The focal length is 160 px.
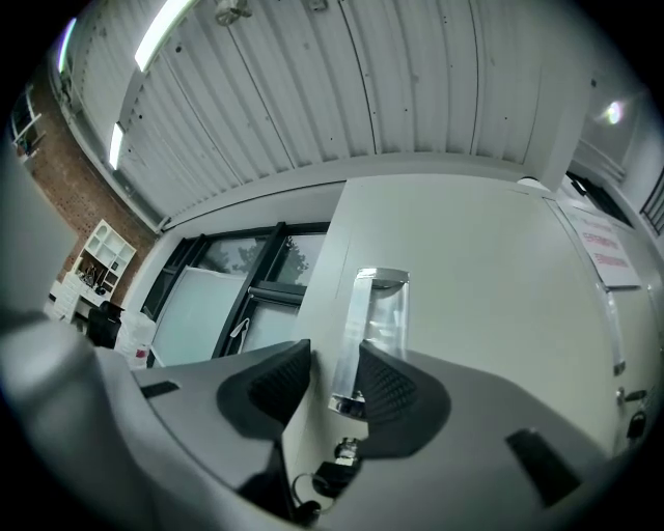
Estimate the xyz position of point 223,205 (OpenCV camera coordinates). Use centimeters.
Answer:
(-130.3, -71.5, 154.5)

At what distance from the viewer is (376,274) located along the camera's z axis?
0.130 meters

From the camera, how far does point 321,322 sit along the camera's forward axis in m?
0.121

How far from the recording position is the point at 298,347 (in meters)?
0.098

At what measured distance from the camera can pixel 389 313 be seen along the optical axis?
118mm

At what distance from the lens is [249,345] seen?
949 mm

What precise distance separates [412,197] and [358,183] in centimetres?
8.9

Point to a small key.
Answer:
[334, 475]

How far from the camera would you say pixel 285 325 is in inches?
38.10

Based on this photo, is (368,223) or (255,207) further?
(255,207)

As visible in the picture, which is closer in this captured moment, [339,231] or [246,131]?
[339,231]

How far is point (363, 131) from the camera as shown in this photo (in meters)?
0.913

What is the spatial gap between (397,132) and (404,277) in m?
1.274

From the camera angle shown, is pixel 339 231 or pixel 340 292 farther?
pixel 339 231

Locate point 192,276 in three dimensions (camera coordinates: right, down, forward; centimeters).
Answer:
(-188.8, 12.5, 165.9)

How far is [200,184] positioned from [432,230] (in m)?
2.612

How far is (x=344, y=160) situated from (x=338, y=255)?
1292 millimetres

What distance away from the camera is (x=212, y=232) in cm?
201.3
